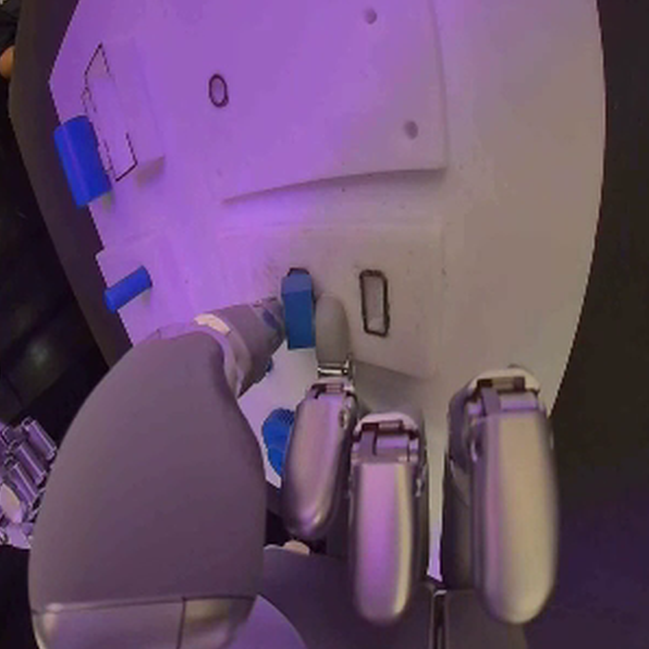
Of the two, point (271,157) and point (382,79), the farther is point (271,157).
The z-distance from the camera to point (499,323) is 108 millimetres.
Comparing point (443,286) and point (449,101), the smaller distance from the camera belongs to point (449,101).
